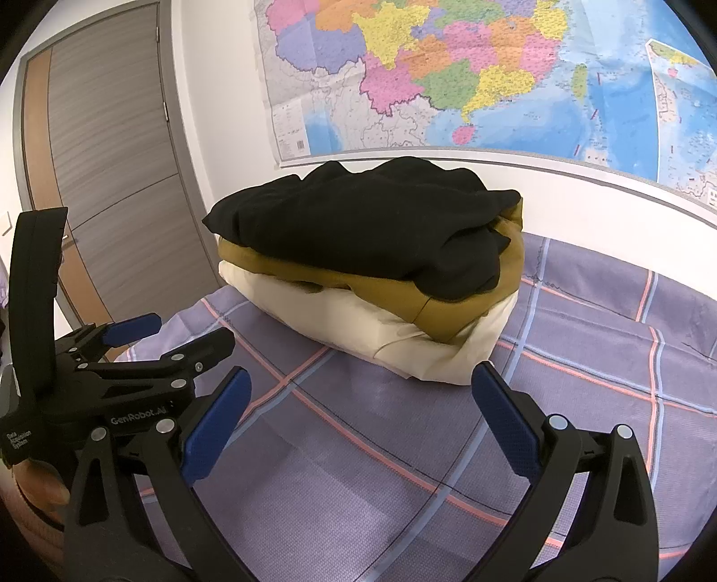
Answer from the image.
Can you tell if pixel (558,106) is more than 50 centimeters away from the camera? no
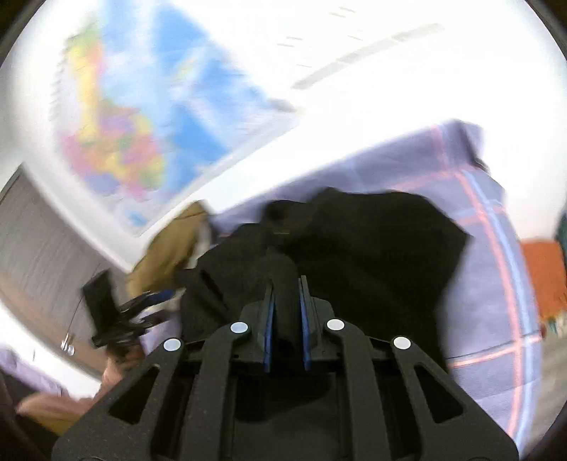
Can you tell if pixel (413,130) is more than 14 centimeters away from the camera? yes
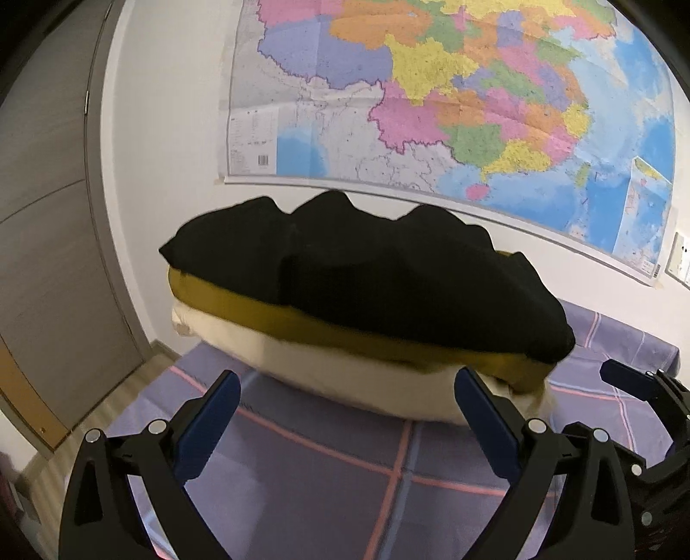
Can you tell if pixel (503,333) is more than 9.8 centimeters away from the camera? yes
